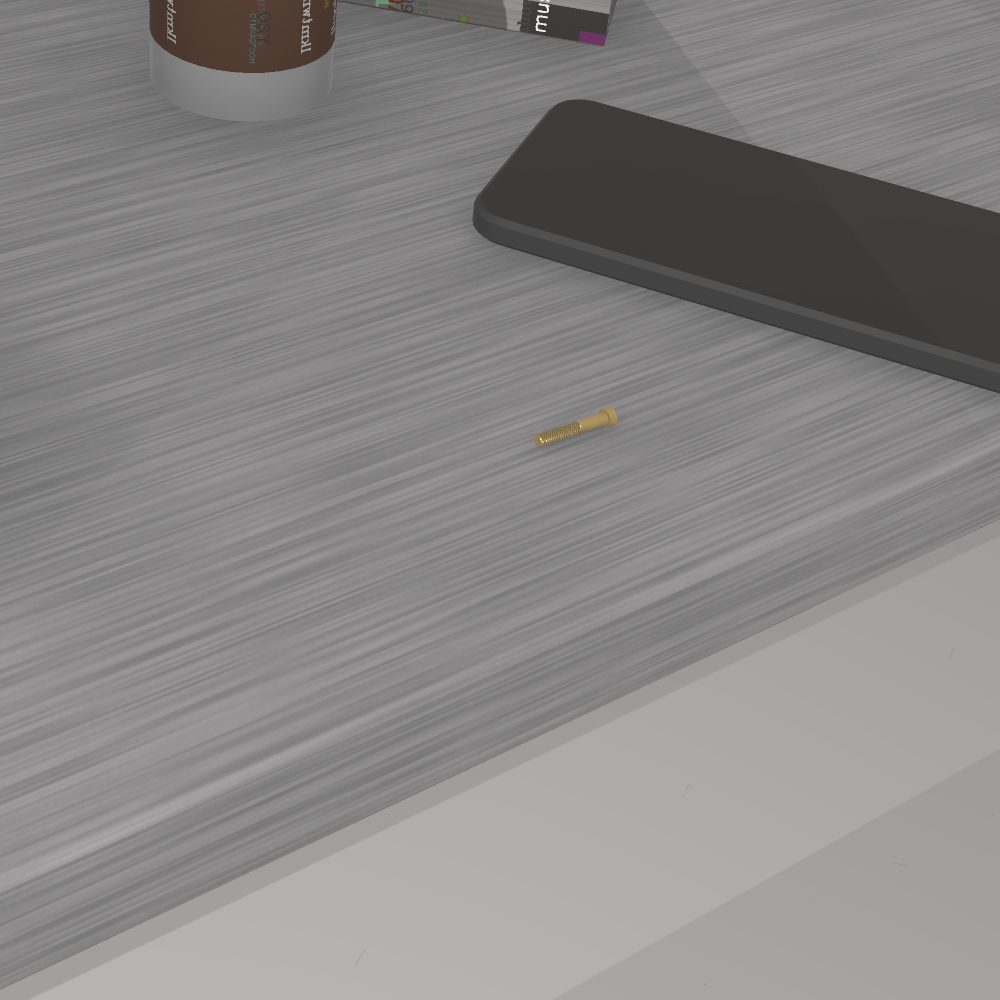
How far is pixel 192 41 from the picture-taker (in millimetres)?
540

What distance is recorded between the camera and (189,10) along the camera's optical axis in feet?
1.75

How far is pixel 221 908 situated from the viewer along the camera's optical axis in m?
1.46

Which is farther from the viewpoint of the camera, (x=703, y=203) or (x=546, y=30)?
(x=546, y=30)

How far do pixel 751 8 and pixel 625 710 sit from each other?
107.3 centimetres

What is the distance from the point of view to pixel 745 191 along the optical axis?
1.756 feet

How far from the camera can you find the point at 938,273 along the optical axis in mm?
512

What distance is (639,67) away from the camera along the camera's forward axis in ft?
1.98

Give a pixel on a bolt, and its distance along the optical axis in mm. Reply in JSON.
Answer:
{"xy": [577, 427], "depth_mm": 452}

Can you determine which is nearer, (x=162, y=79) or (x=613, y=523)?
(x=613, y=523)

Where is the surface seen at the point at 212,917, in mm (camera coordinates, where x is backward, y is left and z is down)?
(-1451, 212, 307)

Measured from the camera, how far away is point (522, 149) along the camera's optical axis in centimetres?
54.0

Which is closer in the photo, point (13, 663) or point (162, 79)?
point (13, 663)

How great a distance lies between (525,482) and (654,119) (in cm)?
16.5

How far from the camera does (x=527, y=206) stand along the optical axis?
51.7 cm

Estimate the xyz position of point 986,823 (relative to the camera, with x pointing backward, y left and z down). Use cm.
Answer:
(-160.7, -39.7, 26.4)

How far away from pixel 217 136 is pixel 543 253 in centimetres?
10.2

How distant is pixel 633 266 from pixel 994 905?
115.8 centimetres
